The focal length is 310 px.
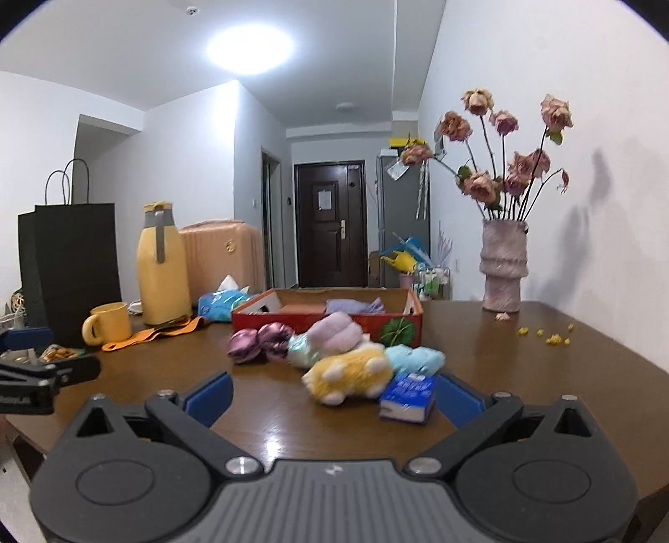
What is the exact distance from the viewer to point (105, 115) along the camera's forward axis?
7.347ft

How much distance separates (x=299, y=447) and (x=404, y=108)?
4.10 metres

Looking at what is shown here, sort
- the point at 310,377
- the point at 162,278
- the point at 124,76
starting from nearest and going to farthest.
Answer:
the point at 310,377 < the point at 162,278 < the point at 124,76

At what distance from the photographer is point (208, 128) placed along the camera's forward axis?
9.083ft

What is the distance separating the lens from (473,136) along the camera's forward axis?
1.40m

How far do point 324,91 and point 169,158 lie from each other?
200.3 centimetres

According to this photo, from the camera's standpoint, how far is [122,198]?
10.022 ft

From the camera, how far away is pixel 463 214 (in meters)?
1.83

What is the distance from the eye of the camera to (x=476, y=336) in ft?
1.87

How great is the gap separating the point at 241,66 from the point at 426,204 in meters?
2.44

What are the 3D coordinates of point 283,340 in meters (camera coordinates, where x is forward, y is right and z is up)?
(0.477, -0.081, -0.060)

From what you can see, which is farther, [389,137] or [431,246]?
[389,137]

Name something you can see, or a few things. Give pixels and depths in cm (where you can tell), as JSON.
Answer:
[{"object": "purple pouch", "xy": [356, 306]}, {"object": "yellow plush toy", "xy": [349, 372], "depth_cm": 35.3}, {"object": "small blue tissue pack", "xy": [408, 397], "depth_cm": 32.2}, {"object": "red cardboard box", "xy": [251, 320], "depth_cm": 52.4}]

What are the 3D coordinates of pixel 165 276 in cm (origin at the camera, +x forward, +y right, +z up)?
(68.7, -42.0, 6.2)

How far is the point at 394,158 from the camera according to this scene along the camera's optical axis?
305.7cm

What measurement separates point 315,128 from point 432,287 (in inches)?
143.46

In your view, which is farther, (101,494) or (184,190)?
(184,190)

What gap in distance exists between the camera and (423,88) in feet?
8.64
